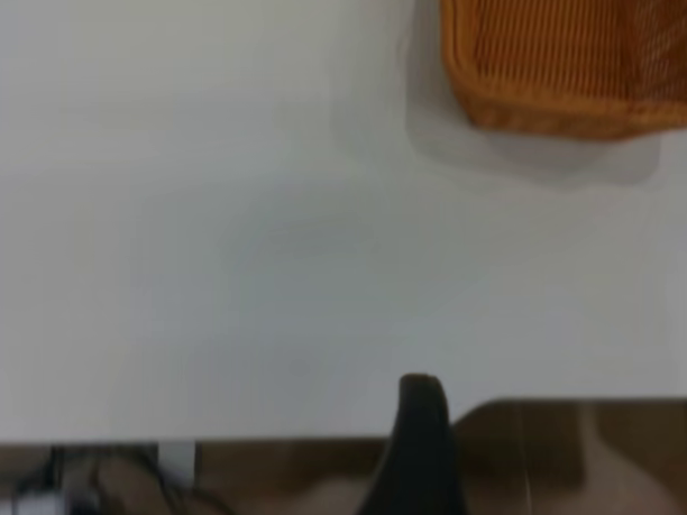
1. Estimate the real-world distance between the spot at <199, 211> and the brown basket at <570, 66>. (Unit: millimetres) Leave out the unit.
320
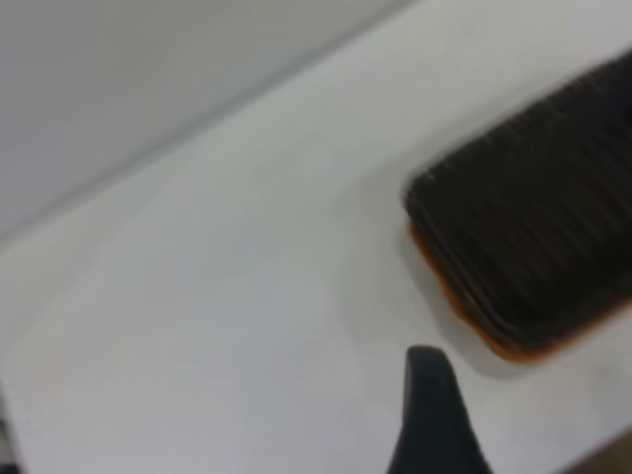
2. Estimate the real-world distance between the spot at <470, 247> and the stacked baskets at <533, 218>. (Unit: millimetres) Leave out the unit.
64
